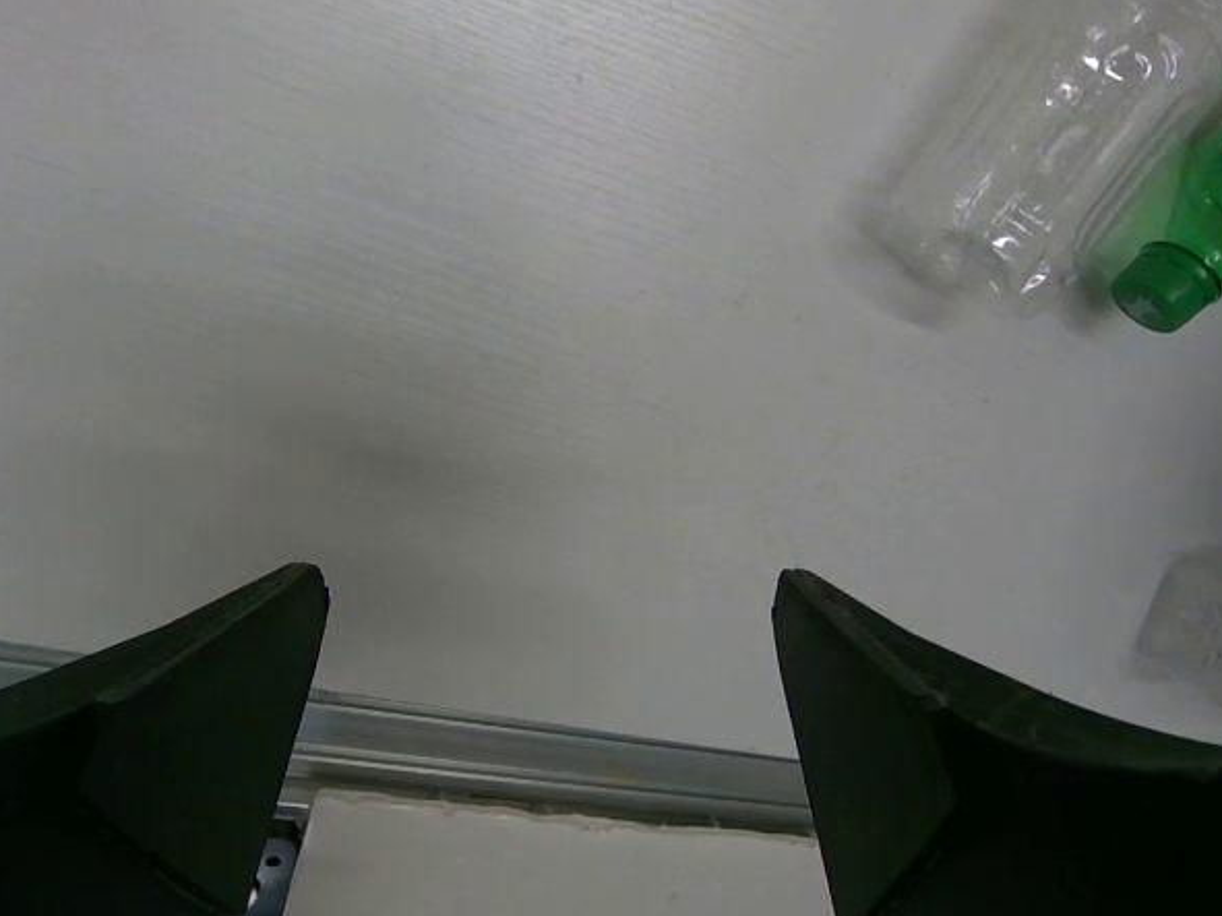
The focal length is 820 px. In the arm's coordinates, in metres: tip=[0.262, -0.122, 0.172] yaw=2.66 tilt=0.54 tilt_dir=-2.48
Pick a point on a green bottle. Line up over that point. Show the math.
Green bottle: at (1179, 273)
Spot straight below the gripper: (456, 375)
Error right in the image ≈ 0.261 m
Error up in the image ≈ 0.032 m
Image right, in the arm's axes = (cos(yaw), sin(yaw)) = (cos(2.66), sin(2.66)) = (-0.886, 0.463)
Image up, in the arm's axes = (-sin(yaw), cos(yaw)) = (-0.463, -0.886)
Move = error right * image right + error up * image up = 0.261 * (-0.886, 0.463) + 0.032 * (-0.463, -0.886) = (-0.246, 0.092) m
New position = tip + move = (0.262, -0.122) + (-0.246, 0.092) = (0.016, -0.030) m
Length of the move = sqrt((-0.246)^2 + 0.092^2) = 0.263 m
Lined up before moving (within 0.02 m)? 0.263 >= 0.02, so no
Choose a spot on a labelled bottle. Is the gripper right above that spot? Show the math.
Labelled bottle: at (1101, 77)
Spot straight below the gripper: (456, 375)
Error right in the image ≈ 0.241 m
Error up in the image ≈ 0.099 m
Image right, in the arm's axes = (cos(yaw), sin(yaw)) = (cos(2.66), sin(2.66)) = (-0.886, 0.463)
Image up, in the arm's axes = (-sin(yaw), cos(yaw)) = (-0.463, -0.886)
Move = error right * image right + error up * image up = 0.241 * (-0.886, 0.463) + 0.099 * (-0.463, -0.886) = (-0.259, 0.024) m
New position = tip + move = (0.262, -0.122) + (-0.259, 0.024) = (0.003, -0.098) m
Length of the move = sqrt((-0.259)^2 + 0.024^2) = 0.260 m
Lined up (within 0.02 m)? 0.260 >= 0.02, so no
